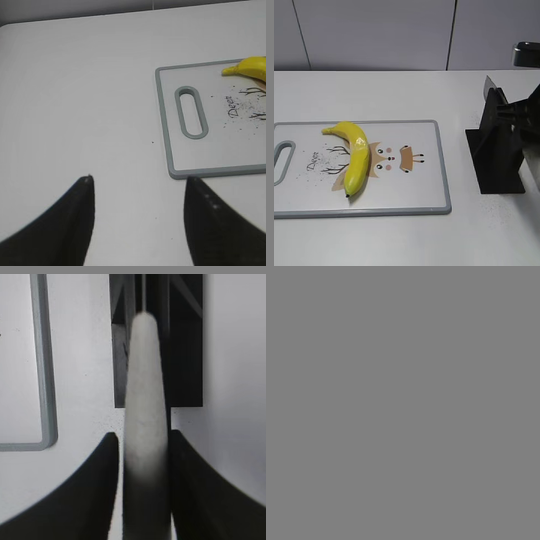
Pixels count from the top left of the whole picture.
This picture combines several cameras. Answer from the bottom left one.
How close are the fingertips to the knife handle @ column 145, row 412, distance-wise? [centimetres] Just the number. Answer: 3.0
